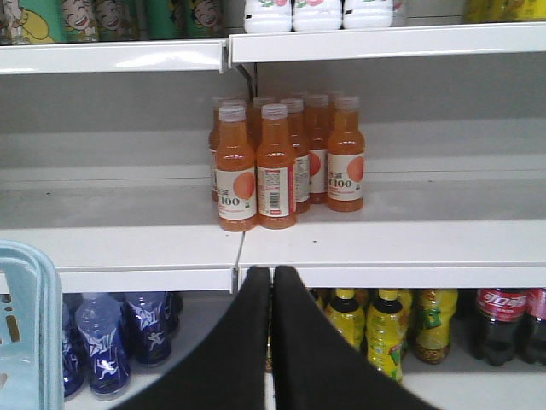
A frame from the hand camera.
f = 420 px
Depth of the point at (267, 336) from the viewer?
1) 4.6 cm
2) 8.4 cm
2
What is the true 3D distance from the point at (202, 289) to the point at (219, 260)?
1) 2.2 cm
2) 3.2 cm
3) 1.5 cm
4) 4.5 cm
4
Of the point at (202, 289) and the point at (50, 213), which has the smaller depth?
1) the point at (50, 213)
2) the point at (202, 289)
2
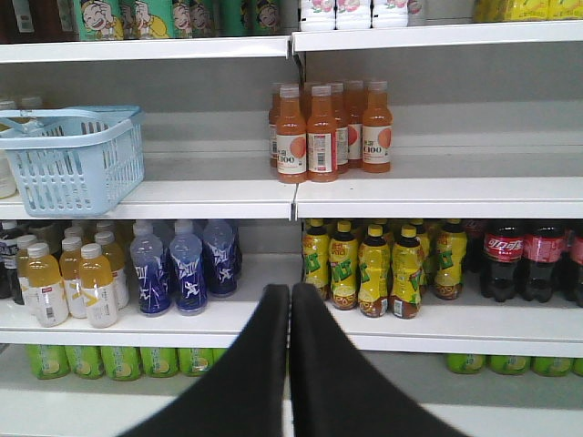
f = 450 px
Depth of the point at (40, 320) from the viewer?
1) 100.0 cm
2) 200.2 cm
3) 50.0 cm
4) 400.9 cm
1
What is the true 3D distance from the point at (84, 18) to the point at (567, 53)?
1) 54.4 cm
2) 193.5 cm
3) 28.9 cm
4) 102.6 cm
4
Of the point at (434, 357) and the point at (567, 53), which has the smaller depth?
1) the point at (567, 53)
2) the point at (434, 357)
1
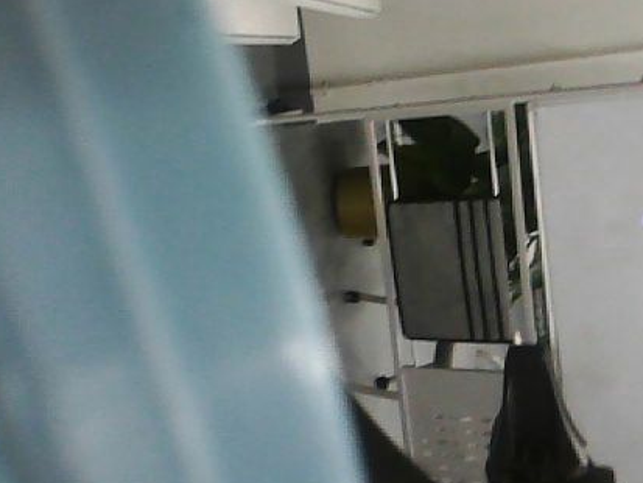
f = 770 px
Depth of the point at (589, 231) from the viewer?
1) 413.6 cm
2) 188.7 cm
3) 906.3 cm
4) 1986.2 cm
2
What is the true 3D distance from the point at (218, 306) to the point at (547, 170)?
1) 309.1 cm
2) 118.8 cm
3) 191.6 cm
3
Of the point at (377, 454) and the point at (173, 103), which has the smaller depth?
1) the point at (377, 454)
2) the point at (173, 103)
2
